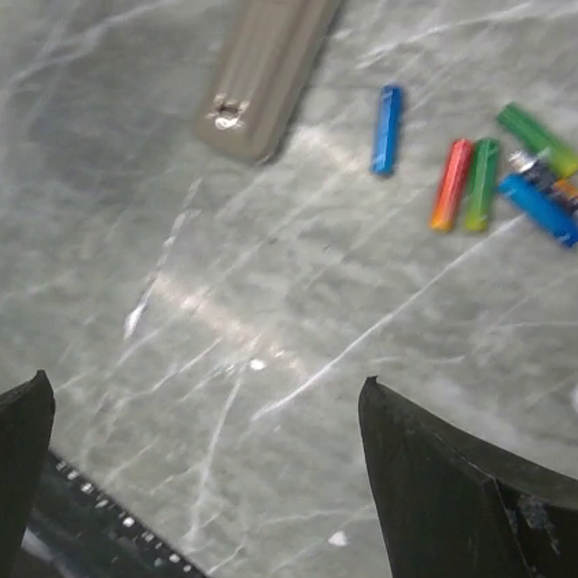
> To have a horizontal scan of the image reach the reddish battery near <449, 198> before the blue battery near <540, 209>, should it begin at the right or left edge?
Left.
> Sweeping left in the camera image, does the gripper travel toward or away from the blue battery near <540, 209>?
Away from.
